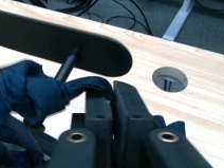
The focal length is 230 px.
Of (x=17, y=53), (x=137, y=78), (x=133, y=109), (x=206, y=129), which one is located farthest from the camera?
(x=17, y=53)

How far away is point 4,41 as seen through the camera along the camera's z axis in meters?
0.117

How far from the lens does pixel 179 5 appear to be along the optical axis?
1665 millimetres

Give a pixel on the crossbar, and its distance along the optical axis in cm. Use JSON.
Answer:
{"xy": [24, 26], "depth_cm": 10.4}

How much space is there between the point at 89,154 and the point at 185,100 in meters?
0.271

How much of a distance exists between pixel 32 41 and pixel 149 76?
24.9cm

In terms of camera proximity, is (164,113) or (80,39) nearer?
(80,39)

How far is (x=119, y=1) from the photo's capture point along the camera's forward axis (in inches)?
67.02

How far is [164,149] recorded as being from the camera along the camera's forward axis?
0.216 feet

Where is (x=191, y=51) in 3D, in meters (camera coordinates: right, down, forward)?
(0.125, -0.052, 0.380)

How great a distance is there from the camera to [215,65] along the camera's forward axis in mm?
360

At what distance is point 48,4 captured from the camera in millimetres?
1646

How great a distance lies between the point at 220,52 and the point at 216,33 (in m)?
0.176

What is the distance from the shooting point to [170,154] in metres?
0.064

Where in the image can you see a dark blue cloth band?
(19, 97)

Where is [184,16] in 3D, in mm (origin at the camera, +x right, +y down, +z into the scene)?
(455, -429, 1526)

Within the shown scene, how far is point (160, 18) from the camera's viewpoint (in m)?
1.568

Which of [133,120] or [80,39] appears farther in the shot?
[80,39]
